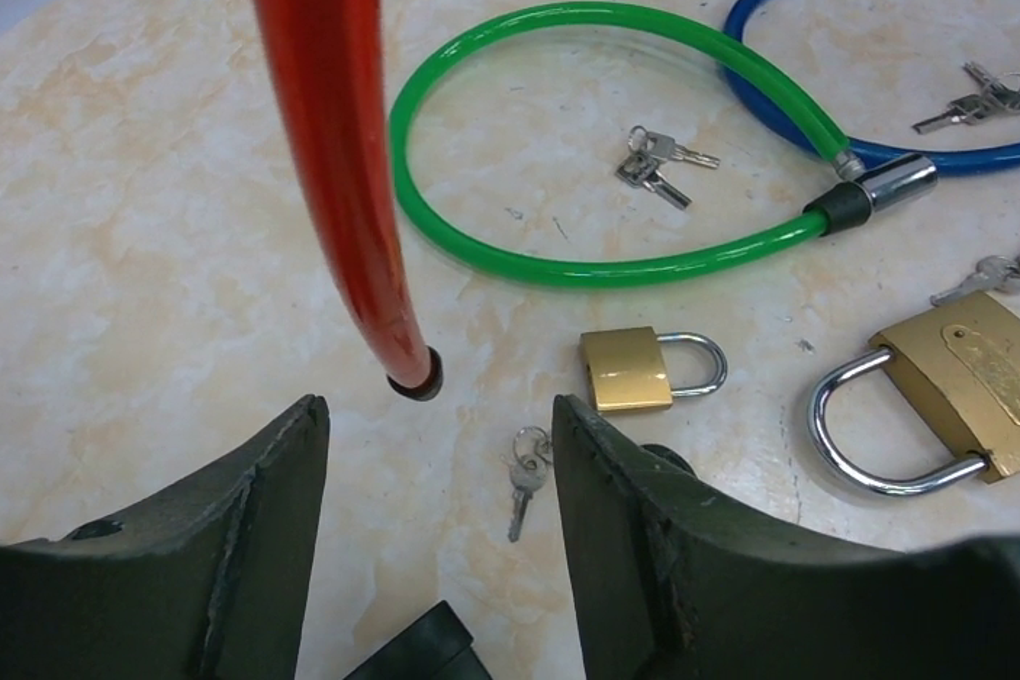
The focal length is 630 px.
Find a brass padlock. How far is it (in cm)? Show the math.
Location: (961, 354)
Opposite edges: (901, 322), (963, 478)
Span in pixels = sqrt((963 - 901)^2 + (478 - 322)^2) = 168 px
True span: about 6.3 cm
Depth = focal length * true span / span in pixels = 630 * 6.3 / 168 = 23.6 cm
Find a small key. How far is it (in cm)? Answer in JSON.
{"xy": [530, 469], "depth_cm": 25.5}
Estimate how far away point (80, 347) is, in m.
0.305
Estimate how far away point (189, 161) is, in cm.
35.7
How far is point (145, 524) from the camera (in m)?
0.076
